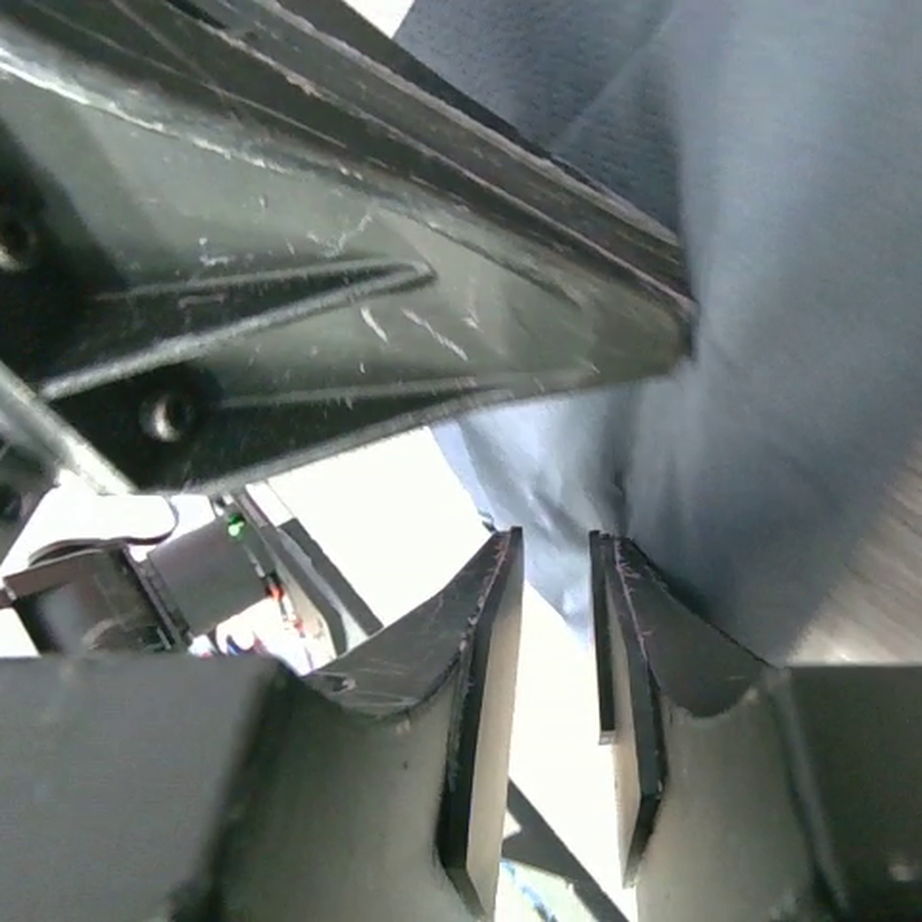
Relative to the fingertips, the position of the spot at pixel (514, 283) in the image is higher.
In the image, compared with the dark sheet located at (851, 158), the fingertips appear lower.
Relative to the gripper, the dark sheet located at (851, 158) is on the right.
